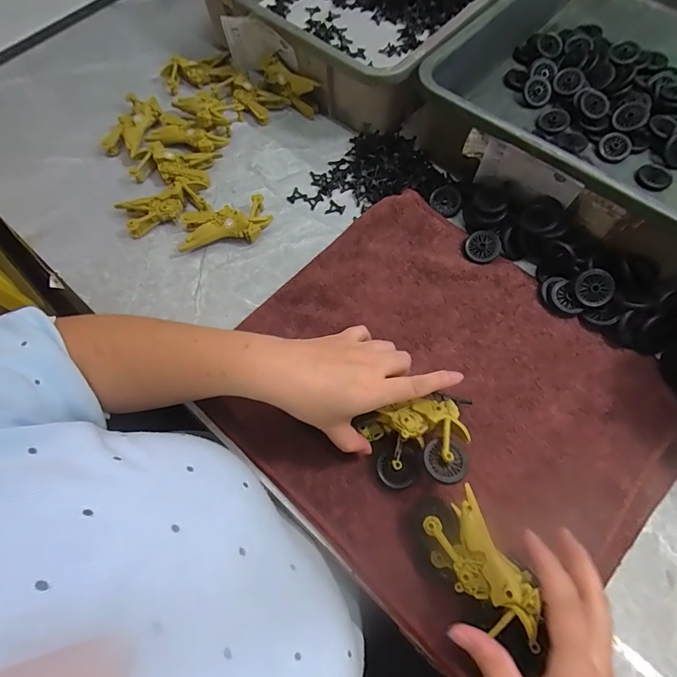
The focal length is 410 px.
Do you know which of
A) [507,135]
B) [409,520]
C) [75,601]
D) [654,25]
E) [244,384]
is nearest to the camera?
[75,601]

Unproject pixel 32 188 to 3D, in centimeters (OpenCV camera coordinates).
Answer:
(-41.1, -20.1, 54.5)

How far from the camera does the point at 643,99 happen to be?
19.97 inches

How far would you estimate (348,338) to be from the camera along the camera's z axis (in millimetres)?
354

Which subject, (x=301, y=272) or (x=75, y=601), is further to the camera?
(x=301, y=272)

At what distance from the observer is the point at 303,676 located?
22.3 centimetres

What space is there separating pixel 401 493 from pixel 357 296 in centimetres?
20.1

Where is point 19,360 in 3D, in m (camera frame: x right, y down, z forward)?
(-0.224, 0.015, 0.284)

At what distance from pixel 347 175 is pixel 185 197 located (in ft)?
0.664

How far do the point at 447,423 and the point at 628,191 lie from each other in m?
0.274

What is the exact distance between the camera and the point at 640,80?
1.696ft

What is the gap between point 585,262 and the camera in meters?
0.417

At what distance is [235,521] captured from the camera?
262mm

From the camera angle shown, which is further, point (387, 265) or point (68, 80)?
point (68, 80)

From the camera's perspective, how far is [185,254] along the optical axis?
46.9 cm

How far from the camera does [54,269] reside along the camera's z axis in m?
0.473

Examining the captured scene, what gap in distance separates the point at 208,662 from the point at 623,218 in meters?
0.483

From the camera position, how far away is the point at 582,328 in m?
0.417

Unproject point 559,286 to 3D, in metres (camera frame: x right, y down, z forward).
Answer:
(0.230, -0.054, 0.423)

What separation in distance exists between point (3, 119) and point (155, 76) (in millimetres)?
245

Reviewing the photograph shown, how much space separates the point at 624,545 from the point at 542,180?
352 mm

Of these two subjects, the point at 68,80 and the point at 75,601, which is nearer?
the point at 75,601

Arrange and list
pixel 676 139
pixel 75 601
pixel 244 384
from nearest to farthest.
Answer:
pixel 75 601
pixel 244 384
pixel 676 139
